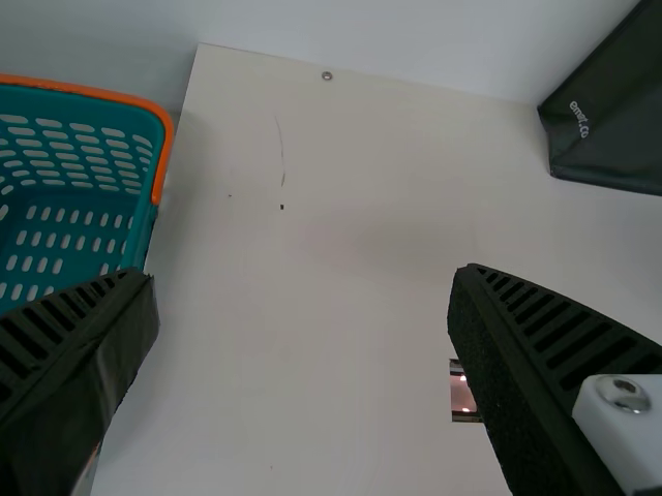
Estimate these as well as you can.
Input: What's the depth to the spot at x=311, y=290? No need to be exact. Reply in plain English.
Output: Maybe 42 cm.
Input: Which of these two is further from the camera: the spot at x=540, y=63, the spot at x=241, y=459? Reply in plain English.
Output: The spot at x=540, y=63, by depth.
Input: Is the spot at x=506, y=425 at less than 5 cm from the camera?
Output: no
